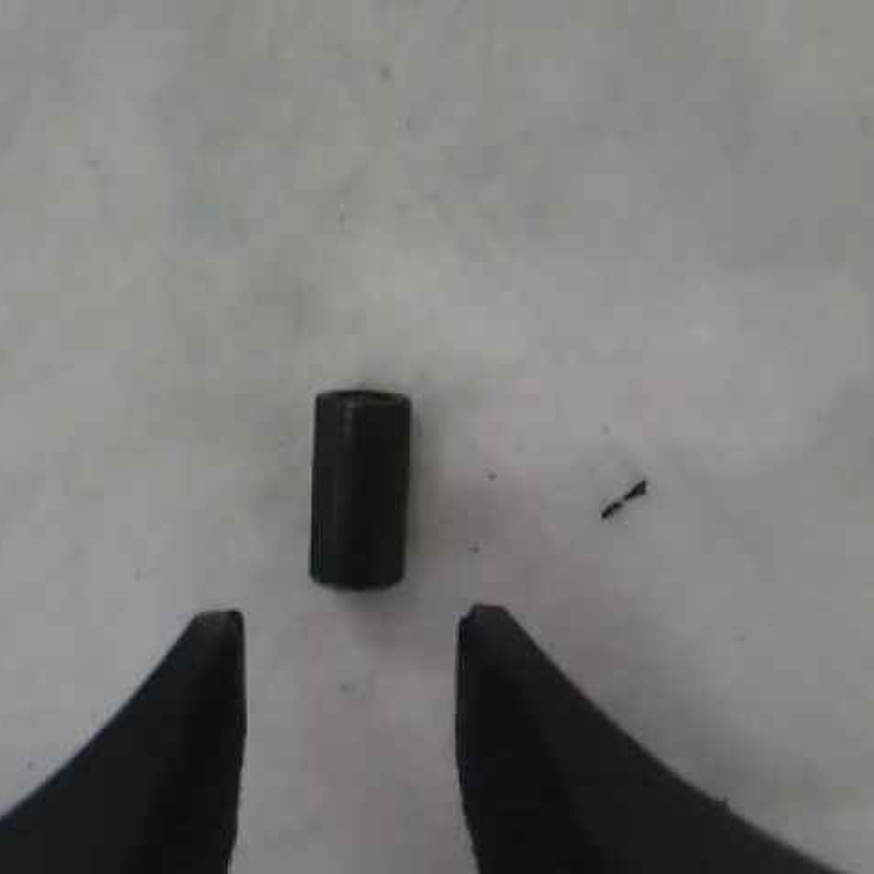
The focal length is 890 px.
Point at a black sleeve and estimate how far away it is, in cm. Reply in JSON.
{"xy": [359, 485], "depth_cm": 16.3}
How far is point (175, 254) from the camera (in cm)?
17.1
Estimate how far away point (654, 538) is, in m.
0.17
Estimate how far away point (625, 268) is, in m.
0.16
